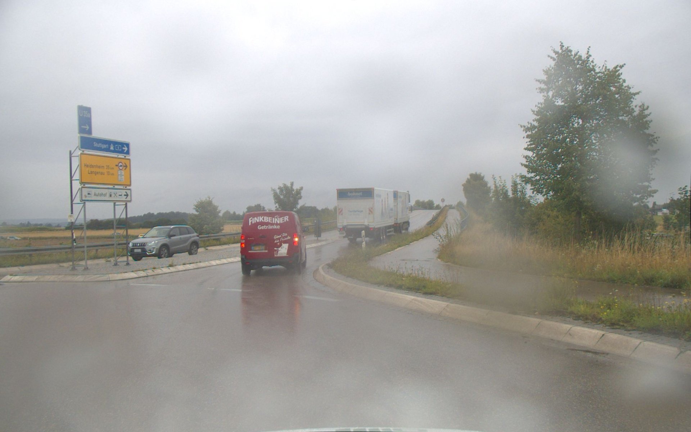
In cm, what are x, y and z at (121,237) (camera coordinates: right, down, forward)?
(-1396, 145, 3534)

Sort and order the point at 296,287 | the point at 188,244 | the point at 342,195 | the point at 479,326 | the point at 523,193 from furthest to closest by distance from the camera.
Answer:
1. the point at 342,195
2. the point at 523,193
3. the point at 188,244
4. the point at 296,287
5. the point at 479,326

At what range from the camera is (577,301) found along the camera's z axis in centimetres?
834

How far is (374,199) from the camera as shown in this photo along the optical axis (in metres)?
37.8

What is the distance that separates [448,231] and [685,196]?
29.5ft

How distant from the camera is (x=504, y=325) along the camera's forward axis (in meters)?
8.22

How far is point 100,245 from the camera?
3007 cm

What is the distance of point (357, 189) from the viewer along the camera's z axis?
3791 cm

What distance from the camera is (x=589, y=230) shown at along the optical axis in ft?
66.9

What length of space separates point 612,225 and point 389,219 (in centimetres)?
2576

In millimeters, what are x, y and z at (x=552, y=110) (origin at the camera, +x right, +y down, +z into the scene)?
(6119, -2955, 17633)

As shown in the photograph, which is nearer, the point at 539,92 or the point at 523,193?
the point at 539,92

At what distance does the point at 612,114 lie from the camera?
17596 mm

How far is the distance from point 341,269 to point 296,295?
1989mm

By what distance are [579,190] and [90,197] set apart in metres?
15.6

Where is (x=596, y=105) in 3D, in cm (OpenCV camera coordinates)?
(707, -293, 1676)

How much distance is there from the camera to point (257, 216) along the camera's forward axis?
1728cm

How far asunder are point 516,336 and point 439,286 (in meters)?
3.65

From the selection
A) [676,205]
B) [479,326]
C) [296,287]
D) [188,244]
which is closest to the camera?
[479,326]

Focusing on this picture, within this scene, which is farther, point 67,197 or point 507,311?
point 67,197

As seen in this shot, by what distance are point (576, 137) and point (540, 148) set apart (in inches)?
62.5

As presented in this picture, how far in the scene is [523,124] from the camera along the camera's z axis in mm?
18374

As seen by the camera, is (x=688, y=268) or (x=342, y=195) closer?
(x=688, y=268)
